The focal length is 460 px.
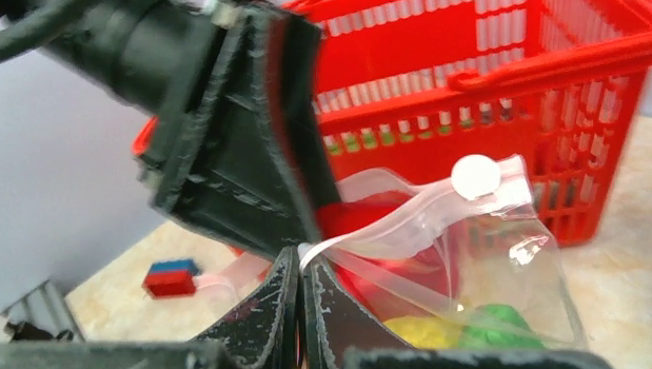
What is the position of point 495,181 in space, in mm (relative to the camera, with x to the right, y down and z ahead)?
(53, -1, 145)

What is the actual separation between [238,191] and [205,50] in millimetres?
61

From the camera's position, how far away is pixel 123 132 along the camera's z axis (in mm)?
718

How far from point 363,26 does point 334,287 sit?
1.845 feet

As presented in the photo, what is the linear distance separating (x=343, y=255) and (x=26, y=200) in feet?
2.26

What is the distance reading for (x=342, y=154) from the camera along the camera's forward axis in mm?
400

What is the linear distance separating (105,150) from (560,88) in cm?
63.7

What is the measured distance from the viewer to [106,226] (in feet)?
2.44

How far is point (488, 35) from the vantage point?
61.2cm

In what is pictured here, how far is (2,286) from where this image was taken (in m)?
0.67

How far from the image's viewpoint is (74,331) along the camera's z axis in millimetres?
599

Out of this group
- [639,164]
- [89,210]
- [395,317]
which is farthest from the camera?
[89,210]

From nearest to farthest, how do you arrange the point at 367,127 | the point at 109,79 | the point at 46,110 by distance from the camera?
1. the point at 109,79
2. the point at 367,127
3. the point at 46,110

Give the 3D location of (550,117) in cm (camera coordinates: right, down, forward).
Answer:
(17.9, -5.3, 36.8)

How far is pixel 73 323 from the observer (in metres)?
0.61

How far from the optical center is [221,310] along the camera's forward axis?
0.56 meters

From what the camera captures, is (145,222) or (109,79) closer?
(109,79)

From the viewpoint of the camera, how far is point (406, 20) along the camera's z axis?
0.60m

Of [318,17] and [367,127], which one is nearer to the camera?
[367,127]

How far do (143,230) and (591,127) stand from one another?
0.69m

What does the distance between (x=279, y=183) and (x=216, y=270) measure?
0.45m

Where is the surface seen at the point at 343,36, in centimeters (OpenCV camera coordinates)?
(2.4, -20.1, 62.4)

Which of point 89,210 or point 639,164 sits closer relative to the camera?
point 639,164
